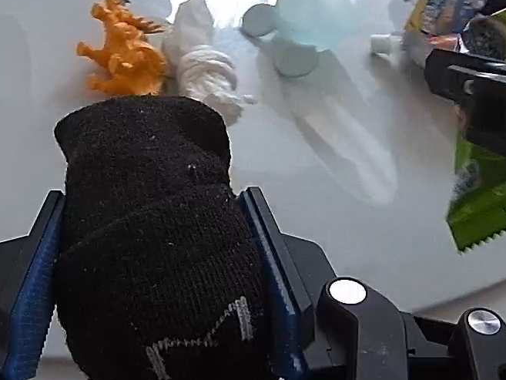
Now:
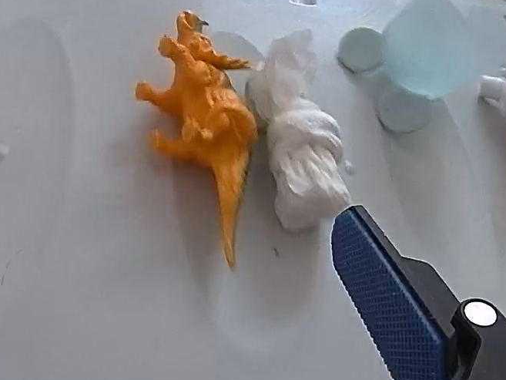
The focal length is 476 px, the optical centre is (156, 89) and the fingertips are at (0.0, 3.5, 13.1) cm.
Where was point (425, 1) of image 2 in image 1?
out of view
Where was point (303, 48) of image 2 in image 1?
[201, 10]
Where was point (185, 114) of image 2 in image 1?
[111, 55]
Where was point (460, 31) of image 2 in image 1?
out of view
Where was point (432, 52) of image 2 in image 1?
[313, 11]
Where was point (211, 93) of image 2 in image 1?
[131, 43]
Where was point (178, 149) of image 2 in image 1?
[108, 86]
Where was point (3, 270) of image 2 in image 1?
out of view
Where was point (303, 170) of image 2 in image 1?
[202, 87]
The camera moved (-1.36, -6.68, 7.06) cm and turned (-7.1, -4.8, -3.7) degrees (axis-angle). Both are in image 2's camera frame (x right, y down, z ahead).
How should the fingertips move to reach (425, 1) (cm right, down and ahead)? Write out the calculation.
Same point in image 1: out of view, so can't triangulate
Depth: about 24.5 cm
Right of the camera: about 15.9 cm
Down from the camera: about -5.1 cm
Offset = (right, down, depth) - fingertips = (15.9, -5.1, 24.5) - (0.0, 3.5, 13.1) = (15.9, -8.6, 11.4) cm
Between the fingers? no
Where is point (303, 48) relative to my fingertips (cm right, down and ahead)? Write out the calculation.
Same point in image 1: (201, 10)
Lens distortion: small
With the camera's turn undone = (201, 10) rotated by (7.1, 4.8, 3.7) degrees = (251, -49)
Parallax in y = -49 - 48 = -97 px
Pixels from centre = -49 - 89 = -138 px
Depth = (focal length * move down - pixels from centre * move ahead) / parallax = (476 * (-6.68) - (-138) * 7.06) / (-97) = (-3179.68 - (-974.28)) / (-97) = -2205.4 / (-97) = 22.7 cm
Right of the camera: about 7.3 cm
Down from the camera: about -2.0 cm
Offset = (right, down, depth) - fingertips = (7.3, -2.0, 22.7) - (0.0, 3.5, 13.1) = (7.3, -5.5, 9.6) cm
Between the fingers? no
